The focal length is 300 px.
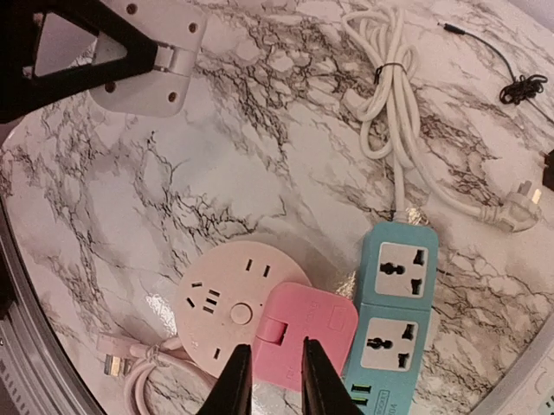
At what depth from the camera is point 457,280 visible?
0.640 feet

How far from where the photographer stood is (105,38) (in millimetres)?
113

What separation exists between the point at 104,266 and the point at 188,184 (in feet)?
0.37

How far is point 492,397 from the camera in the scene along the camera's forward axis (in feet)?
0.50

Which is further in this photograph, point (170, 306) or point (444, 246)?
point (170, 306)

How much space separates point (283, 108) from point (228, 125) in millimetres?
52

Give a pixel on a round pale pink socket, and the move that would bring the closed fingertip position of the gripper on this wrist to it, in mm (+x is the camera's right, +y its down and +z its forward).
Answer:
[216,298], offset (-37, 12, 101)

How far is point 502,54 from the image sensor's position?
239 millimetres

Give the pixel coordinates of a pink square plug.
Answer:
[316, 328]

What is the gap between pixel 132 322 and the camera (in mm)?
228

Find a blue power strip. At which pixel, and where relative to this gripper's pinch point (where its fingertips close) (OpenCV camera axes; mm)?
(394, 311), offset (78, 16, 78)

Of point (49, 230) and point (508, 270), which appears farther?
point (49, 230)

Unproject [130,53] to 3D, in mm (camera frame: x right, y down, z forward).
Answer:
(-67, -72, 119)

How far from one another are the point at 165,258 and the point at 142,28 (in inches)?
7.07

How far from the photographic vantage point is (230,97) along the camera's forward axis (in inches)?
10.76

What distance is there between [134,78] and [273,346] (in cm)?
16.8

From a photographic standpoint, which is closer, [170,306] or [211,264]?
[211,264]

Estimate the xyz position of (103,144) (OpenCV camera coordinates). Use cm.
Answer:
(-18.2, -6.6, 28.8)

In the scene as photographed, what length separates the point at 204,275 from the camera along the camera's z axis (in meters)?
0.20

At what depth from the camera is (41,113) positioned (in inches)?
13.12
